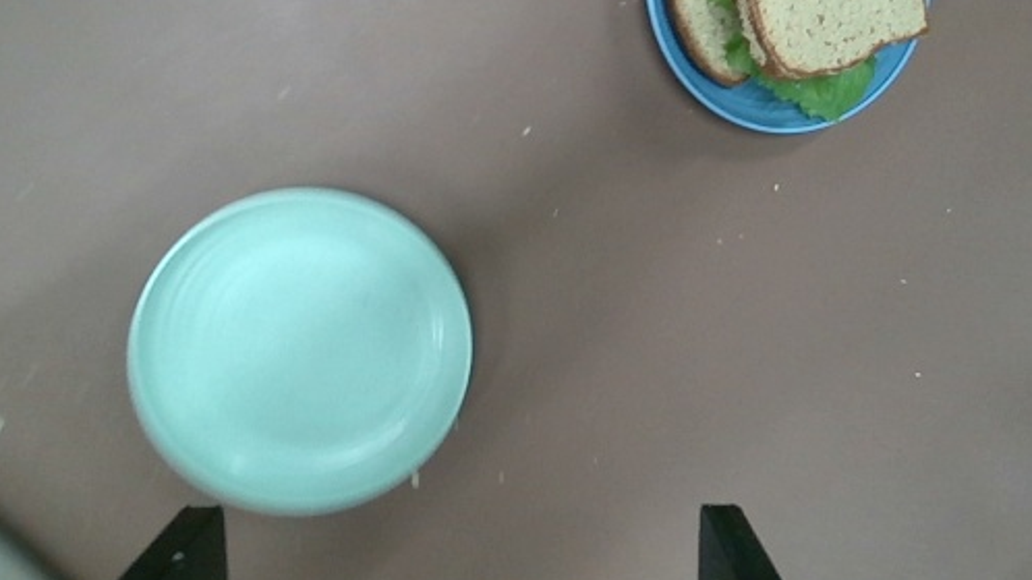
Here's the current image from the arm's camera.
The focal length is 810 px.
The width of the pale mint-green plate is 19.9 cm.
Relative to the camera, the pale mint-green plate sits at a depth of 49.5 cm.
